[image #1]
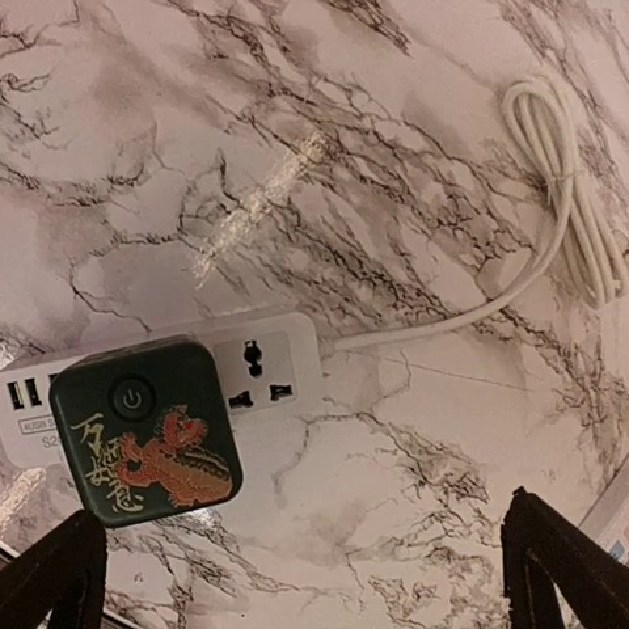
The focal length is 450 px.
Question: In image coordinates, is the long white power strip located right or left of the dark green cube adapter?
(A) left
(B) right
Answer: B

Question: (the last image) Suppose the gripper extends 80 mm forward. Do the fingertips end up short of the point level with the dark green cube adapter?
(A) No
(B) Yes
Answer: A

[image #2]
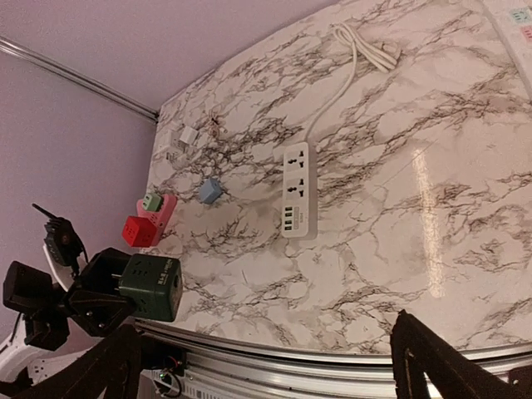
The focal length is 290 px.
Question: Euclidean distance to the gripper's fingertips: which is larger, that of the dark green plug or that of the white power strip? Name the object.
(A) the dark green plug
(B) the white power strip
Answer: B

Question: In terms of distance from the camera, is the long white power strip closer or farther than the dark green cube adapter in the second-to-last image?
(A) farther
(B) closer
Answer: A

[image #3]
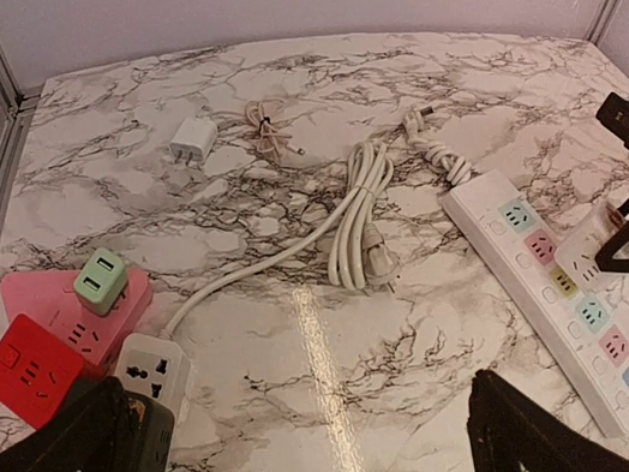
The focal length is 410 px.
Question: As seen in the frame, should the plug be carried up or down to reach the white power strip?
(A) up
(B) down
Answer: B

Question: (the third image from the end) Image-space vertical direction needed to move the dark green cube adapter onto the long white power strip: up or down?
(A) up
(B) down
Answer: B

